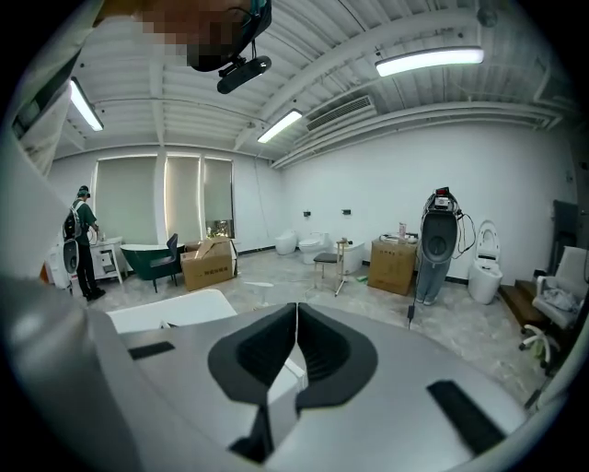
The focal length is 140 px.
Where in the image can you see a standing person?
(85,241)

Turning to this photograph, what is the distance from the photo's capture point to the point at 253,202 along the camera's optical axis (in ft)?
12.869

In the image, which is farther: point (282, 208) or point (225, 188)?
point (282, 208)

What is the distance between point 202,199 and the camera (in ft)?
9.918

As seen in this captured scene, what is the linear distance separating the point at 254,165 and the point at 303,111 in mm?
2221

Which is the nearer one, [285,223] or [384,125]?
[384,125]

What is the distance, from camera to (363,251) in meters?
2.607

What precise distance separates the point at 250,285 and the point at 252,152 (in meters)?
3.367

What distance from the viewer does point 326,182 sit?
10.421 ft

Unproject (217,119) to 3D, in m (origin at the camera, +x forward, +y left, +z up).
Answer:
(2.036, 1.556, 2.290)

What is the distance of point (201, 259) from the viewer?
183.2cm

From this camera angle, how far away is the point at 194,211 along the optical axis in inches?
117.86

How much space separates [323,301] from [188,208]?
11.756 feet

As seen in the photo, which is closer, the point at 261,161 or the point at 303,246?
the point at 303,246

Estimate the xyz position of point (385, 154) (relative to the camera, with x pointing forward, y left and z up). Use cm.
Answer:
(210.0, -163.3, 150.5)

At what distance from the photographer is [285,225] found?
14.853 ft

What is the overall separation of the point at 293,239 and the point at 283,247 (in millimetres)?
362

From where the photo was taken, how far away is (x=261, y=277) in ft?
7.644
